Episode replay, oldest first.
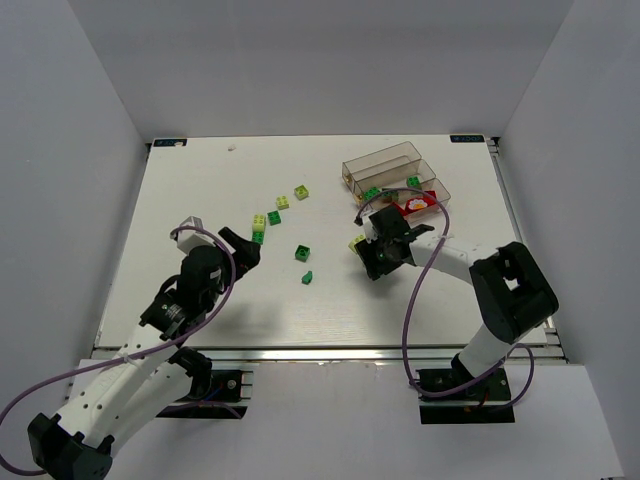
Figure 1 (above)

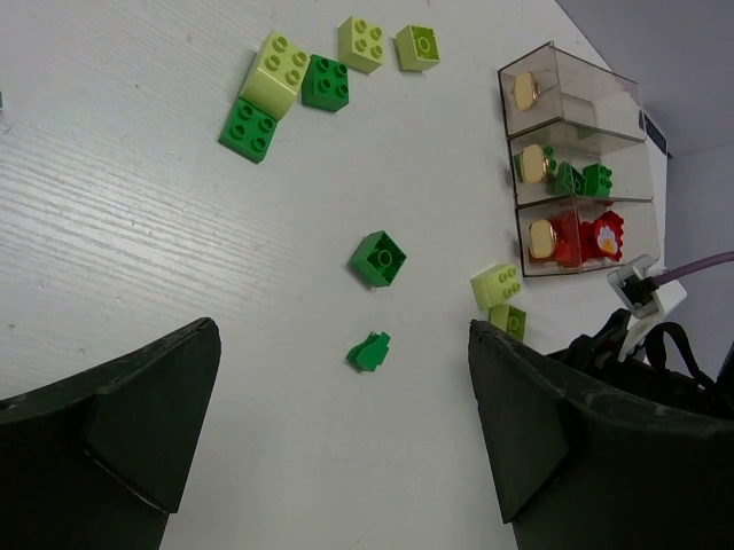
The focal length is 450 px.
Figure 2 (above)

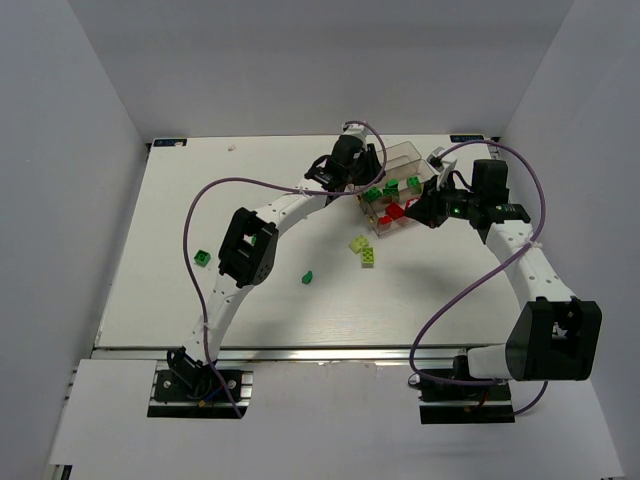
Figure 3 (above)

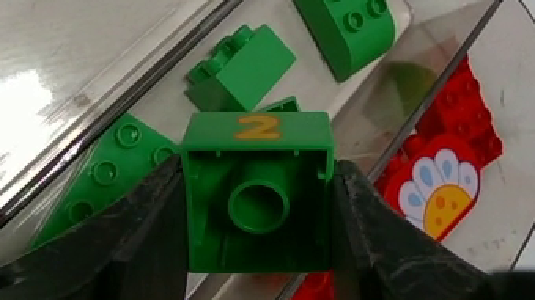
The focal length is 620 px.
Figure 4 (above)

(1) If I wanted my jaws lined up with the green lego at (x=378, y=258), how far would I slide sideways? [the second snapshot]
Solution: Roughly 2.0 cm to the right.
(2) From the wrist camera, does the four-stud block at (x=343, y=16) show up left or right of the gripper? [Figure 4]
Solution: Right, judging by the image.
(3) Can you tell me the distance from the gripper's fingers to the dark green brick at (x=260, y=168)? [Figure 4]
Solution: That's about 1.6 cm.
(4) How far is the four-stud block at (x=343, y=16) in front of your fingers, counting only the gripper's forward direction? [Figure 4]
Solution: 12.2 cm forward.
